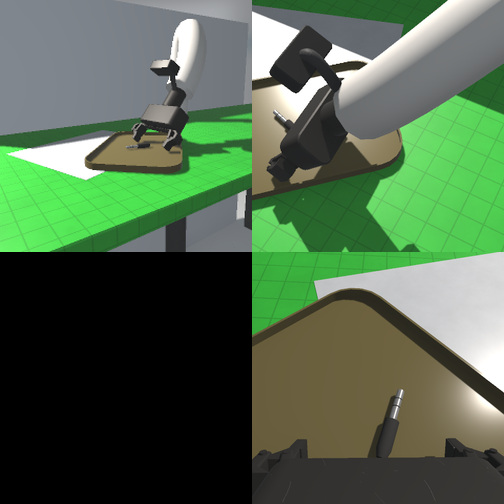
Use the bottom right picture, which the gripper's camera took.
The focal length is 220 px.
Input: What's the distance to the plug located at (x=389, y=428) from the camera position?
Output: 17.4 centimetres
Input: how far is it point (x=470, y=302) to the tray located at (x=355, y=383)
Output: 18.0 centimetres
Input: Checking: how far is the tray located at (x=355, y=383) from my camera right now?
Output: 20.6 centimetres
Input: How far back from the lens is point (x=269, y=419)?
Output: 18.3 centimetres
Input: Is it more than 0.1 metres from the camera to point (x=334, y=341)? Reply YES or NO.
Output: YES
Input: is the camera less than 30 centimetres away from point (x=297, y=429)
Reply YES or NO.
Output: YES
